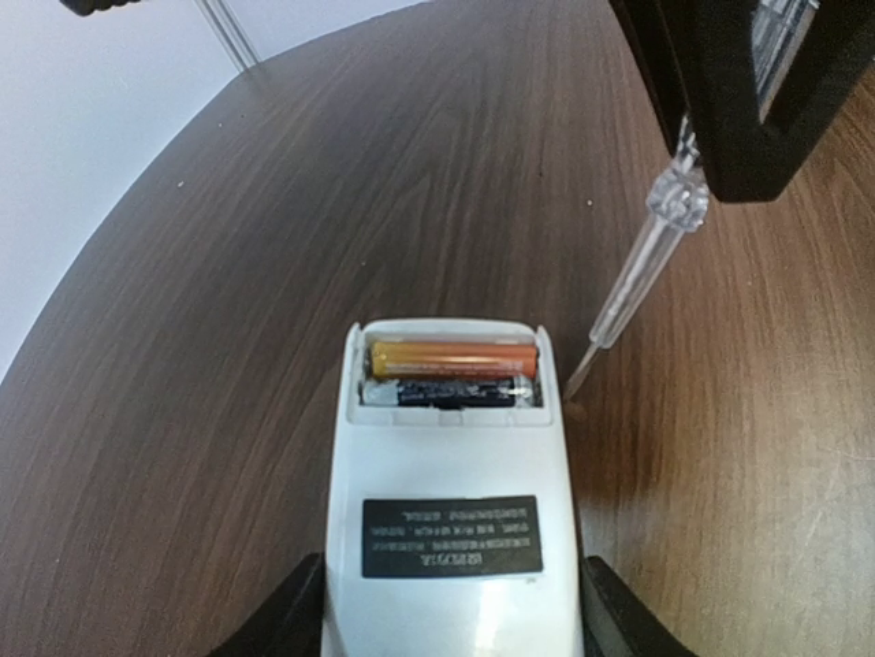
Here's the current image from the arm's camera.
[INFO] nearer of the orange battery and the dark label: The dark label.
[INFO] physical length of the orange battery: 4.3 cm.
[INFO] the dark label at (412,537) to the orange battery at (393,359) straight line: 4.7 cm.
